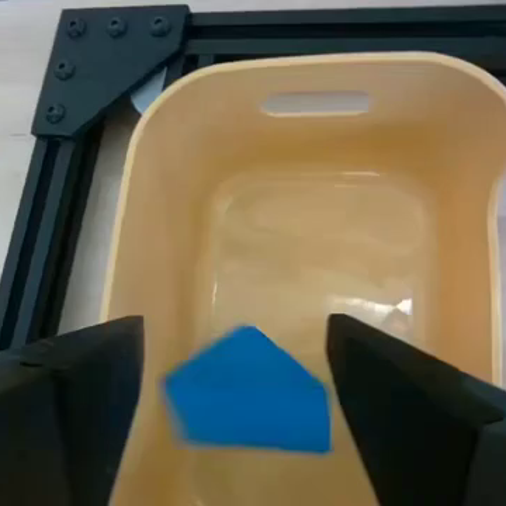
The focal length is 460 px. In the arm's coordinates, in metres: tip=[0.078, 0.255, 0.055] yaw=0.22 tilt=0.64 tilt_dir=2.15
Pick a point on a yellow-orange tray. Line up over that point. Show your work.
Yellow-orange tray: at (456, 167)
Spot straight below the gripper: (265, 348)
Error right in the image ≈ 0.064 m
Error up in the image ≈ 0.053 m
Image right, in the arm's axes = (cos(yaw), sin(yaw)) = (cos(0.22), sin(0.22)) = (0.976, 0.218)
Image up, in the arm's axes = (-sin(yaw), cos(yaw)) = (-0.218, 0.976)
Move = error right * image right + error up * image up = 0.064 * (0.976, 0.218) + 0.053 * (-0.218, 0.976) = (0.051, 0.066) m
New position = tip + move = (0.078, 0.255) + (0.051, 0.066) = (0.129, 0.321) m
Length of the move = sqrt(0.051^2 + 0.066^2) = 0.083 m
Lined up before the move (within 0.02 m)? 0.083 >= 0.02, so no
